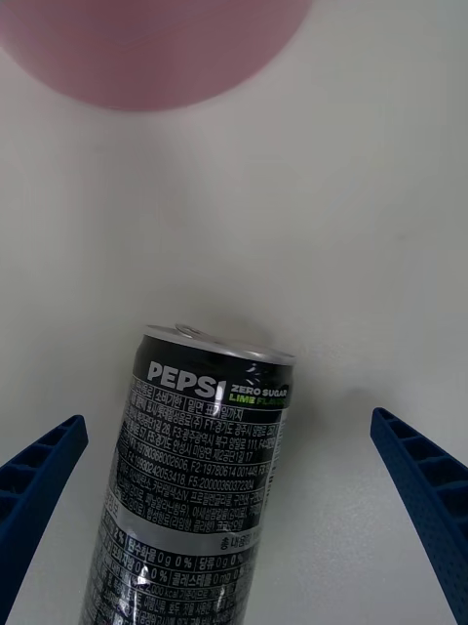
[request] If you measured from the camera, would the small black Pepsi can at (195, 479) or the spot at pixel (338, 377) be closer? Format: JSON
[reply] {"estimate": "small black Pepsi can at (195, 479)"}
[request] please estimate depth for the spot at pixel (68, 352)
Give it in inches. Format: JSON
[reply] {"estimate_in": 6.0}
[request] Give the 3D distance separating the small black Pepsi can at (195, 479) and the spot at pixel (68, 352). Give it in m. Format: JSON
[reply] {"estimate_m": 0.080}
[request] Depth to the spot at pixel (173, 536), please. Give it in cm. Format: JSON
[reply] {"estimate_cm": 10.3}
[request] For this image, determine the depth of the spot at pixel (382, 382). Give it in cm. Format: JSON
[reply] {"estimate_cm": 14.7}
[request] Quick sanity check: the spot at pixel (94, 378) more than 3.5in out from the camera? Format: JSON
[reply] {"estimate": true}
